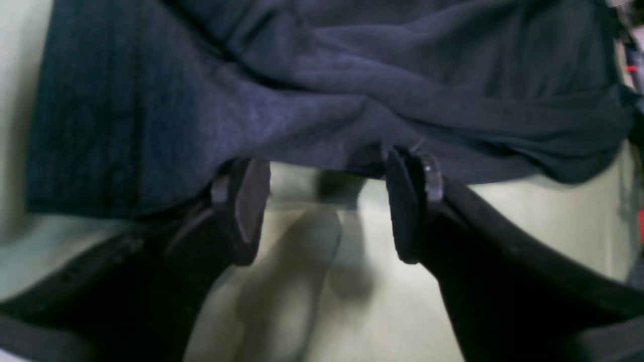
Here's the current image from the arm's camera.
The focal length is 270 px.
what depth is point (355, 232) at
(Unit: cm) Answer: 13.1 cm
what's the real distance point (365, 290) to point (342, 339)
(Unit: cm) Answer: 2.4 cm
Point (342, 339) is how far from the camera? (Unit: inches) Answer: 4.9 in
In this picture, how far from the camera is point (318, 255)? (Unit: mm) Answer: 122 mm
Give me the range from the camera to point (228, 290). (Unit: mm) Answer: 105 mm
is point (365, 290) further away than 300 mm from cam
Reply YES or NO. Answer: NO
